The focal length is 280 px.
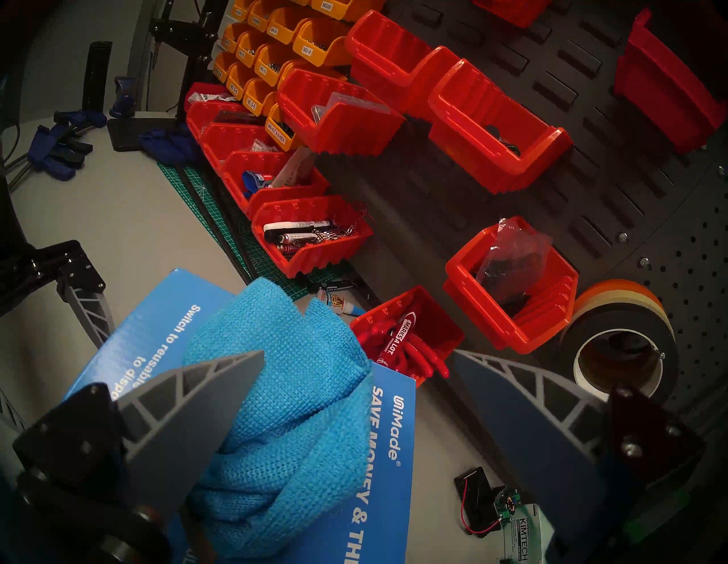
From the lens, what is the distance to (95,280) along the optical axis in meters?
0.180

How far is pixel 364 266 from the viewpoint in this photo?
0.492 m

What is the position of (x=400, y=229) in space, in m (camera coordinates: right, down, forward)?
(0.069, -0.084, 0.461)

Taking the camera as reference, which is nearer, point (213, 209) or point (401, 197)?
point (401, 197)

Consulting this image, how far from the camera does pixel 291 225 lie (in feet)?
1.403

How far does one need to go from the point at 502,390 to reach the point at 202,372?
0.291 ft

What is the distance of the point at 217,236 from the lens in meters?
0.498

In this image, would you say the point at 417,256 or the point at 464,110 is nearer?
the point at 464,110

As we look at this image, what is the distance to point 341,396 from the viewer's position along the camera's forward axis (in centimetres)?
12.5

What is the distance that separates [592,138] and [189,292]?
415 mm

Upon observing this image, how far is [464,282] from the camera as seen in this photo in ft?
0.801

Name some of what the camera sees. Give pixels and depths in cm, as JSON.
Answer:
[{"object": "towel", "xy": [291, 413], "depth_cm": 11.2}]

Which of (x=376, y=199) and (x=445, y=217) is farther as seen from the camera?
(x=376, y=199)

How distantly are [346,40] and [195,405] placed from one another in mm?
342

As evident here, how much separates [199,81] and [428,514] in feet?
3.128

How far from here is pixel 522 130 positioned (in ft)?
0.999

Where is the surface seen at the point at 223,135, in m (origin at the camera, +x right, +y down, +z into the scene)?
(-0.254, -0.270, 0.485)

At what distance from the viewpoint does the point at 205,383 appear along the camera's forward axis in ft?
0.235
